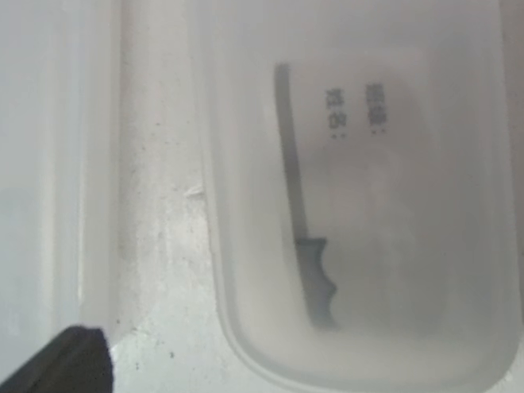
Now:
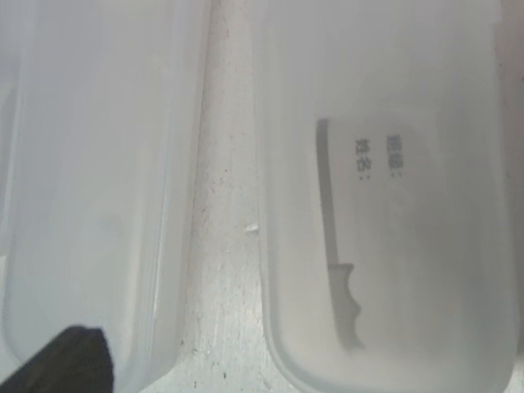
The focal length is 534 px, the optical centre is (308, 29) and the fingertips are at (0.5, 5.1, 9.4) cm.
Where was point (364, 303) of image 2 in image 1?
[340, 281]
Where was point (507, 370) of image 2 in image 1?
[511, 350]
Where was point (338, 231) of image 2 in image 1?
[307, 200]
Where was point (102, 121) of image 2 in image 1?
out of view
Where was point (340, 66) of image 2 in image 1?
out of view
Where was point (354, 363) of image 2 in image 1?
[328, 346]
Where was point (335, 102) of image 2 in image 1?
[297, 43]
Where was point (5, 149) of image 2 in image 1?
out of view
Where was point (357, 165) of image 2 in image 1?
[329, 121]
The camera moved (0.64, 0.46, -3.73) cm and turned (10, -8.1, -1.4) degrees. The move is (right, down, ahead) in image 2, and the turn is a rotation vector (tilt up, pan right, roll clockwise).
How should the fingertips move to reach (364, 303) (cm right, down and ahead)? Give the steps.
In image 1: (340, 281)
Lens distortion: small
Corrected for the turn = (340, 281) rotated by (-10, 8.1, 1.4) degrees = (417, 415)
Shift in y = 415 - 303 = 112 px
Pixels from centre = 415 - 29 = 386 px
Depth = (focal length × move down - pixels from centre × move ahead) / shift = (534 × 0.46 - 386 × (-3.73)) / 112 = (245.64 - (-1439.78)) / 112 = 1685.42 / 112 = 15.0 cm
Right of the camera ≈ 1.6 cm
Down from the camera ≈ 7.2 cm
Offset = (right, down, depth) - fingertips = (1.6, 7.2, 15.0) - (0.5, 5.1, 9.4) = (1.1, 2.1, 5.6) cm
If I closed now, would that point be between the fingertips? no
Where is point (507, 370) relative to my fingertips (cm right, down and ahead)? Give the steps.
In image 1: (511, 350)
Lens distortion: small
Corrected for the turn = (511, 350) rotated by (-10, 8.1, 1.4) degrees = (629, 533)
Shift in y = 533 - 370 = 163 px
Pixels from centre = 533 - 29 = 504 px
Depth = (focal length × move down - pixels from centre × move ahead) / shift = (534 × 0.46 - 504 × (-3.73)) / 163 = (245.64 - (-1879.92)) / 163 = 2125.56 / 163 = 13.0 cm
Right of the camera ≈ 4.9 cm
Down from the camera ≈ 7.7 cm
Offset = (right, down, depth) - fingertips = (4.9, 7.7, 13.0) - (0.5, 5.1, 9.4) = (4.4, 2.6, 3.6) cm
If I closed now, would that point be between the fingertips? no
